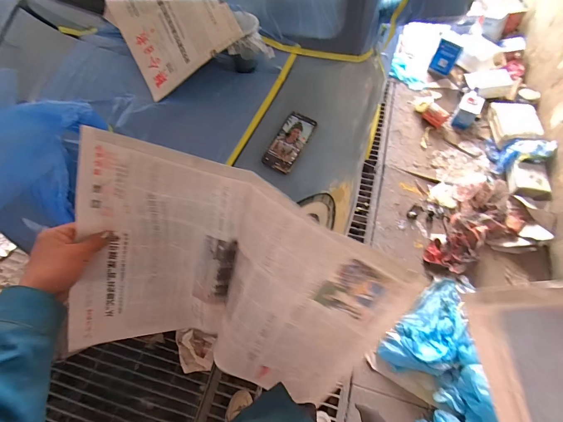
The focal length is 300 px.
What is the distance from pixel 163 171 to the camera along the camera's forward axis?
0.45 metres

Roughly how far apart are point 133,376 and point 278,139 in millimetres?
1354

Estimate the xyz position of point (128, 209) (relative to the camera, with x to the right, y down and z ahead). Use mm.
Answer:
(-245, -2, 483)

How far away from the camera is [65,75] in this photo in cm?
79.7

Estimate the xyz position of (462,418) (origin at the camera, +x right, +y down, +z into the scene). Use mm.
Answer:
(715, 818, 1190)

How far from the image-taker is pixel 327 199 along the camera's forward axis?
76.6 cm

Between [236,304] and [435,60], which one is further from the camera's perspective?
[435,60]

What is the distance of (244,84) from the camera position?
2.584 feet

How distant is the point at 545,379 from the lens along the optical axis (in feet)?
1.14

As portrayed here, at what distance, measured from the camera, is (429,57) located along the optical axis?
7.662 feet

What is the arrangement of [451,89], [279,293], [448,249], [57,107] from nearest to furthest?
[279,293]
[57,107]
[448,249]
[451,89]

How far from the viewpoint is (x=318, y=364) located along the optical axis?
0.50 metres

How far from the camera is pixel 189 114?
75.5 cm

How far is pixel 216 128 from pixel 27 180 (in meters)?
0.45

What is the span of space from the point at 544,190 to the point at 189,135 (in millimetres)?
1838

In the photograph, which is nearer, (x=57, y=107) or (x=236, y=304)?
(x=236, y=304)

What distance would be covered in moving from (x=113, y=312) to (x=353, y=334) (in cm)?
42.3

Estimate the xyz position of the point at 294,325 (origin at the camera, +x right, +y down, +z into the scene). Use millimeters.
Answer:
(20, 177, 469)

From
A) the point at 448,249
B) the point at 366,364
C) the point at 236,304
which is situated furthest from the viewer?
the point at 448,249

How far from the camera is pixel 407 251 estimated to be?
5.258 ft

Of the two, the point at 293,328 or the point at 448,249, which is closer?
the point at 293,328

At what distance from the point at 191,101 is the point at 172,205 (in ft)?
1.29

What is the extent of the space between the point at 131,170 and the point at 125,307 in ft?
0.86
